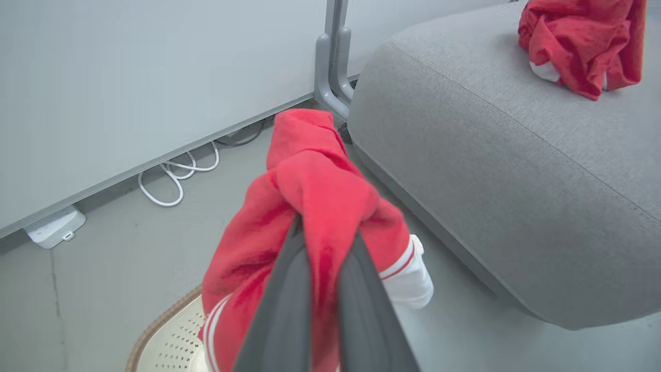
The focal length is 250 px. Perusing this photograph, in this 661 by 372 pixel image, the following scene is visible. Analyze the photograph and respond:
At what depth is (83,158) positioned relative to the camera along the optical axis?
459mm

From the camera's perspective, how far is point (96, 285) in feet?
1.519

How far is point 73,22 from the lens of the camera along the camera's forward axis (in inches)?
13.06

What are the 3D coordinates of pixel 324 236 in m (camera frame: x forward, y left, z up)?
(0.075, 0.001, -0.017)

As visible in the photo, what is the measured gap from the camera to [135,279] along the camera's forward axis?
477 mm

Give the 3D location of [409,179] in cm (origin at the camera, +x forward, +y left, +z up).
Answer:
(48.6, -15.5, -0.2)

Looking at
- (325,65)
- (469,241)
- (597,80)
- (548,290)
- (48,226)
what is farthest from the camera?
(325,65)

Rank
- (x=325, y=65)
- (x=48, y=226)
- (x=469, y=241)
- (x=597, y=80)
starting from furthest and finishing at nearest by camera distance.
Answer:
(x=325, y=65)
(x=48, y=226)
(x=469, y=241)
(x=597, y=80)

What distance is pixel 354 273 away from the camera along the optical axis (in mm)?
66

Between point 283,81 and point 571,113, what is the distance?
57.8 centimetres

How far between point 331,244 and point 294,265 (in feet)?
0.039

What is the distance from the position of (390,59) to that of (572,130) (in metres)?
0.283

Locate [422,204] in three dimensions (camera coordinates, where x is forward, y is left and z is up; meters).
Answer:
(0.487, -0.181, -0.052)

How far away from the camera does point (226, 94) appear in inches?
22.57

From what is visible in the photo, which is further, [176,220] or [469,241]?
[176,220]

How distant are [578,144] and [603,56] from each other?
114 mm

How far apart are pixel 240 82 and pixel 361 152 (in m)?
0.320

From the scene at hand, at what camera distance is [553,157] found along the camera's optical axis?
0.974 feet

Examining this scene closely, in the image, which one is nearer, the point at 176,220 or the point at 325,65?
the point at 176,220

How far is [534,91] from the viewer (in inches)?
13.04

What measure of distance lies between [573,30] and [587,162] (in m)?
0.167

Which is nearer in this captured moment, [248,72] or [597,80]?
[597,80]

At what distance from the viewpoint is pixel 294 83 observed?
68.4 centimetres
